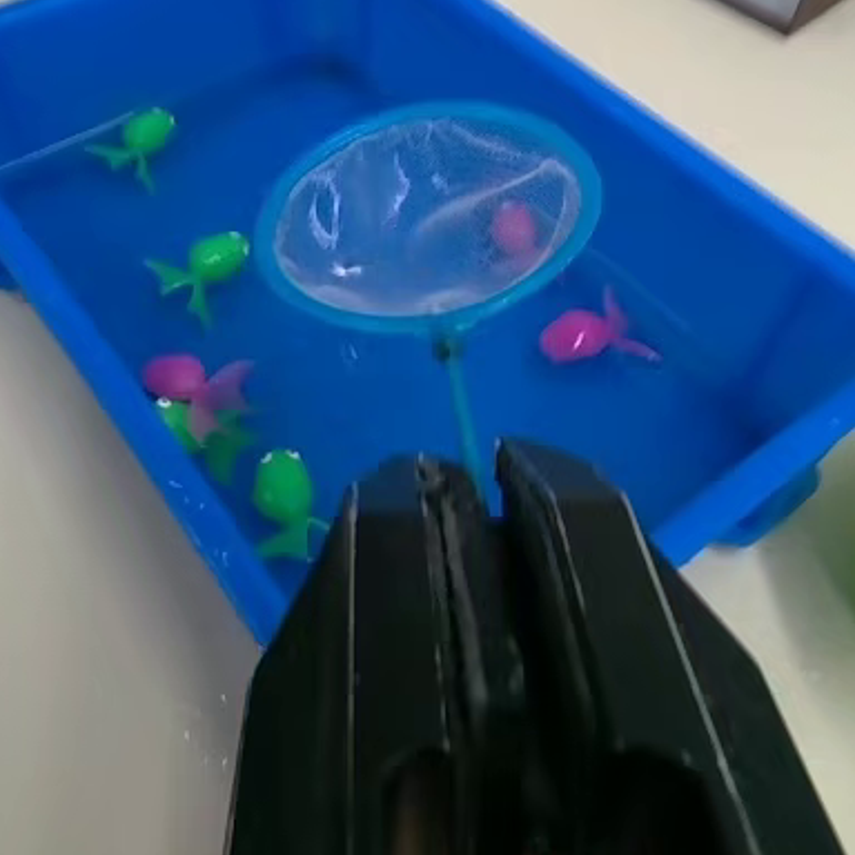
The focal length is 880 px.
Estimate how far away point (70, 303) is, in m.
0.234
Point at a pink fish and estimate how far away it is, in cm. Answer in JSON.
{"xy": [168, 377], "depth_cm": 28.0}
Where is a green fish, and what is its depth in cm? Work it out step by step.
Position in the image: (148, 132)
Edge pixels: (120, 167), (156, 109)
Apparent size = √((156 - 120)² + (167 - 109)²) = 68 px
Physical size ≈ 2.8 cm
Distance from the camera = focal length × physical size / apparent size = 880 × 2.8 / 68 = 36.2 cm
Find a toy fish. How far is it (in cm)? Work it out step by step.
Position in the image: (281, 495)
Edge pixels: (281, 450), (295, 558)
Apparent size = √((295 - 281)² + (558 - 450)²) = 109 px
Physical size ≈ 3.2 cm
Distance from the camera = focal length × physical size / apparent size = 880 × 3.2 / 109 = 25.8 cm
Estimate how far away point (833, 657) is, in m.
0.248
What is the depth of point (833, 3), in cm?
44.6
